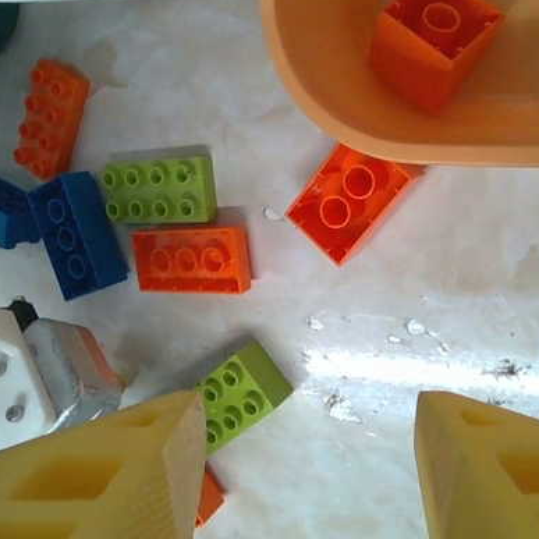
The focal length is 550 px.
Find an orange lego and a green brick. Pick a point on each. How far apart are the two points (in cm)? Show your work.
Orange lego: at (57, 99), depth ≈ 29.5 cm
Green brick: at (245, 386), depth ≈ 25.6 cm
Offset across the image ≈ 17.8 cm
Depth offset = 29.5 - 25.6 = 3.9 cm
Total distance = √(offset across the image² + depth offset²) = √(17.8² + 3.9²) = 18.2 cm
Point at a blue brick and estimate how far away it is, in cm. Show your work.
Location: (85, 254)
Opposite edges: (56, 178), (98, 289)
Apparent size = √((98 - 56)² + (289 - 178)²) = 119 px
Actual size ≈ 6.3 cm
Distance = focal length · actual size / apparent size = 550 · 6.3 / 119 = 29.1 cm
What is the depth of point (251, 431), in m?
0.284
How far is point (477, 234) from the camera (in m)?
0.216
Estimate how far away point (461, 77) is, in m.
0.195
